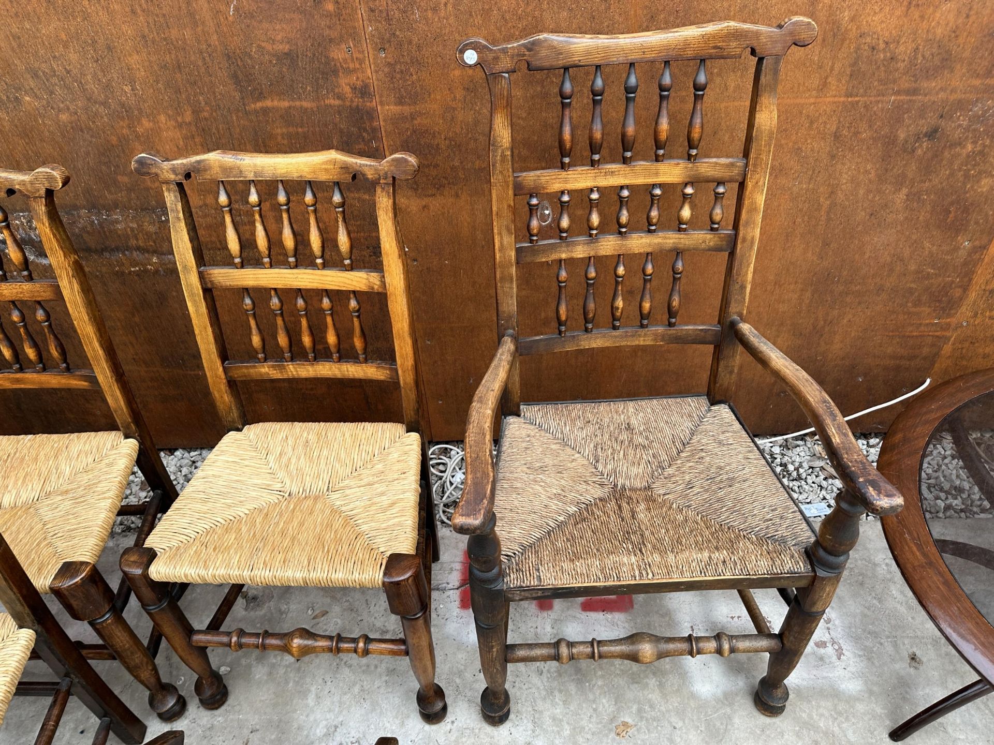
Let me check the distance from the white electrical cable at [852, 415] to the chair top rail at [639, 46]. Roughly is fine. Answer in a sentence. A straight line from the white electrical cable at [852, 415] to the chair top rail at [639, 46] would be 112 centimeters long.
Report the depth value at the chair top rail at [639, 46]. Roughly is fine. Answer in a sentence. The camera is separated from the chair top rail at [639, 46] by 98 centimeters.
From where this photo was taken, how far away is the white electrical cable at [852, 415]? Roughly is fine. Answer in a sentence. The white electrical cable at [852, 415] is at a depth of 169 centimeters.
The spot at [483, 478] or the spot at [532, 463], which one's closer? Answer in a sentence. When the spot at [532, 463] and the spot at [483, 478] are compared by distance to the camera, the closer is the spot at [483, 478].
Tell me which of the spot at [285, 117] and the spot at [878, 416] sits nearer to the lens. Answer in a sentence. Looking at the spot at [285, 117] and the spot at [878, 416], what sits nearer the lens is the spot at [285, 117].
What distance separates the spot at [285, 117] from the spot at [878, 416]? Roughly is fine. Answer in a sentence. From the spot at [285, 117] to the spot at [878, 416] it is 152 centimeters.
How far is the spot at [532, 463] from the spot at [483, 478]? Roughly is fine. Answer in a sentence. Measured in 3D, the distance from the spot at [532, 463] to the spot at [483, 478] is 26 centimeters.
